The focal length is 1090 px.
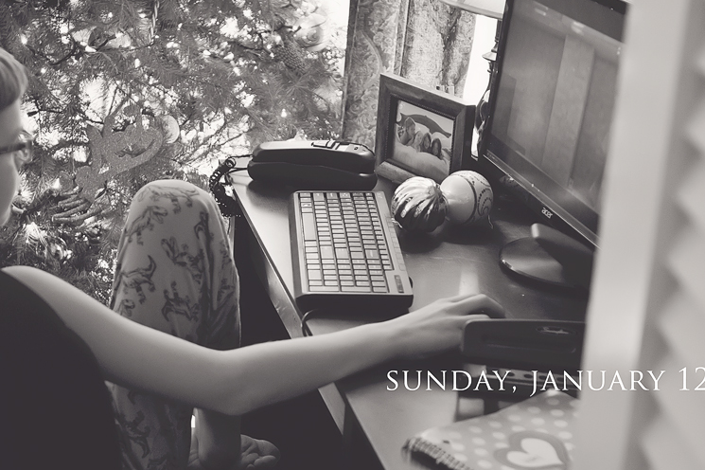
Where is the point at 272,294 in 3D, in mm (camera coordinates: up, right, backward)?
(-95, -130, -1742)

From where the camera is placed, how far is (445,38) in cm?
285

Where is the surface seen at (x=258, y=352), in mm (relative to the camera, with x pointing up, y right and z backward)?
(-134, -107, -1229)

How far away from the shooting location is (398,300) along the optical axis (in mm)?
1424

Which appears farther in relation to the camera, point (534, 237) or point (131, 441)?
point (534, 237)

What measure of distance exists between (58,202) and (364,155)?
103cm

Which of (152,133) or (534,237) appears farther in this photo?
(152,133)

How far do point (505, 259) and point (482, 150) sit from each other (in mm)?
317

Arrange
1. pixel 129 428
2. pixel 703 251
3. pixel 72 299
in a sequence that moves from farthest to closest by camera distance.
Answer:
pixel 129 428, pixel 72 299, pixel 703 251

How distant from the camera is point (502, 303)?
1.50 metres

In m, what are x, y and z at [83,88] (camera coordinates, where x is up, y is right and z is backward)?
(0.38, -0.70, -2.84)

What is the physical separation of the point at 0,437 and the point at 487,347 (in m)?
0.55

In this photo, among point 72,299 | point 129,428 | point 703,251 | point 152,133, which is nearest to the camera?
point 703,251

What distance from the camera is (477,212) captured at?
5.79 feet

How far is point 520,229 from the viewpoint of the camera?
183 centimetres

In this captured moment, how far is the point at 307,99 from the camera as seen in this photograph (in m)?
2.85

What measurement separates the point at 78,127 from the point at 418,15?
0.92 m

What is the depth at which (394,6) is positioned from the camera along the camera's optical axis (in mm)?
2891

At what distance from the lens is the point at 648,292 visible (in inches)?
20.4

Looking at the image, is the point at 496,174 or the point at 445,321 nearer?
the point at 445,321

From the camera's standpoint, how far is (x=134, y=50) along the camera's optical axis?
2635 mm

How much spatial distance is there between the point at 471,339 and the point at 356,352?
5.3 inches

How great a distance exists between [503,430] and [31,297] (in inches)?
19.9
